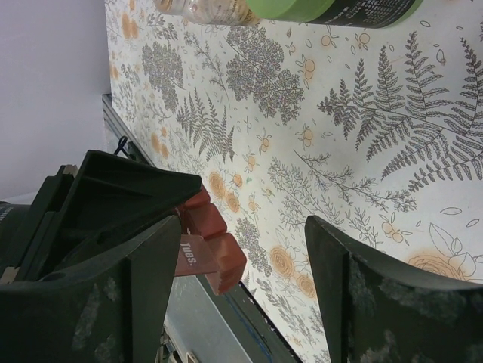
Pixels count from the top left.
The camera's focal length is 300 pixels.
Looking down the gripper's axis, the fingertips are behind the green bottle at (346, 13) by 8.4 cm.
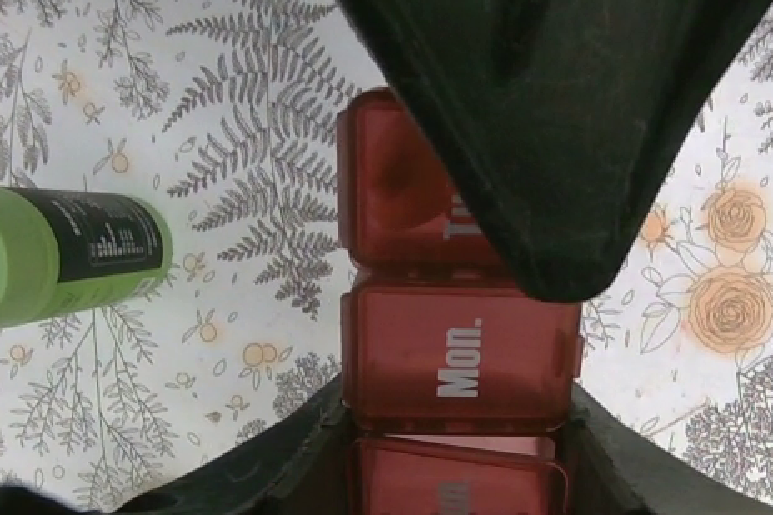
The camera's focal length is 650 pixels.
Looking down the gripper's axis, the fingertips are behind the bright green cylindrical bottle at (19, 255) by 6.0 cm.
